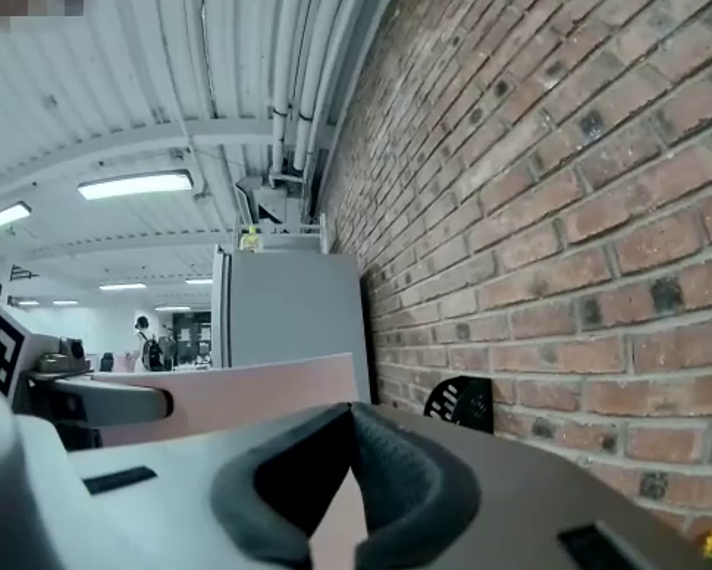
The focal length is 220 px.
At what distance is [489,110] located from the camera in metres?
0.34

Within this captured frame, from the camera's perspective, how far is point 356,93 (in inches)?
41.13

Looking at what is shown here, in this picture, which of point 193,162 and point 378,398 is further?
point 193,162

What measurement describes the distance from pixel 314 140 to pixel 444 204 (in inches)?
50.39

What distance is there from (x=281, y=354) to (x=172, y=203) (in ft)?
9.15

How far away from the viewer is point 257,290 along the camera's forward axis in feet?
2.43

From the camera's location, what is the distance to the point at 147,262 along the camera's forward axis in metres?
3.10

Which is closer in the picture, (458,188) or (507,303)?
(507,303)

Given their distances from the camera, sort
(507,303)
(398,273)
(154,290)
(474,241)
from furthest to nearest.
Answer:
1. (154,290)
2. (398,273)
3. (474,241)
4. (507,303)

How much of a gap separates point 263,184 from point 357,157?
1.33 meters

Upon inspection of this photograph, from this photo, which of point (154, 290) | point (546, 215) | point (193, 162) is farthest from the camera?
point (154, 290)

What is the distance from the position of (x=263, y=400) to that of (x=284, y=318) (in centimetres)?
61.5

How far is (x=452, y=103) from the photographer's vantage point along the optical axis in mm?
425

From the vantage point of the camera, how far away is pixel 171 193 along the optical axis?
6.648 feet

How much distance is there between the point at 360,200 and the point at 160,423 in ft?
3.49

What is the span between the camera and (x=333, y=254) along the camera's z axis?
867 mm

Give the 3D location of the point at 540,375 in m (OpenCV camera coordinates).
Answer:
(0.293, 0.138, 0.275)

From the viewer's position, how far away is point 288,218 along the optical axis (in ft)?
7.66

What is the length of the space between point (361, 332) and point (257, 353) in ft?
1.25

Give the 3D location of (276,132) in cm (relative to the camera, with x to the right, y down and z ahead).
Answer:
(-51.6, -101.4, 127.0)

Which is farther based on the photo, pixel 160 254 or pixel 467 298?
pixel 160 254

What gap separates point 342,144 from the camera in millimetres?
1310

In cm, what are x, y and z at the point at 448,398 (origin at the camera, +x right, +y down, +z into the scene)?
(19.7, 23.9, 41.7)
